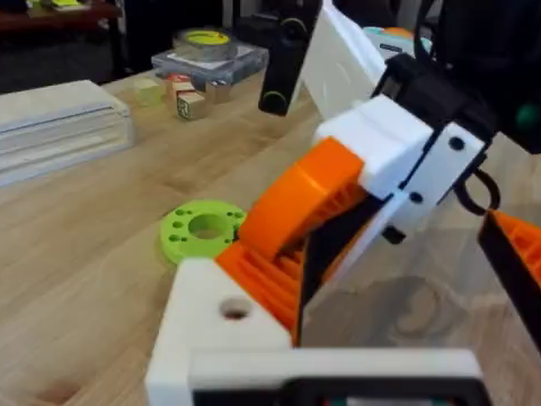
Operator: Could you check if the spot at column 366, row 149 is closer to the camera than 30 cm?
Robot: Yes.
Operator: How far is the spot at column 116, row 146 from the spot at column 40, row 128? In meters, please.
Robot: 0.083 m.
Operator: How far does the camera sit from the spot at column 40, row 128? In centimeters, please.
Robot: 47.8 cm.
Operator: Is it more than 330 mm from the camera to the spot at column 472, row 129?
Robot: No.
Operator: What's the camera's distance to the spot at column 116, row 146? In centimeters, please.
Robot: 52.3 cm.
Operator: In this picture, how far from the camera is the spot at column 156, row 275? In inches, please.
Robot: 14.5 in.
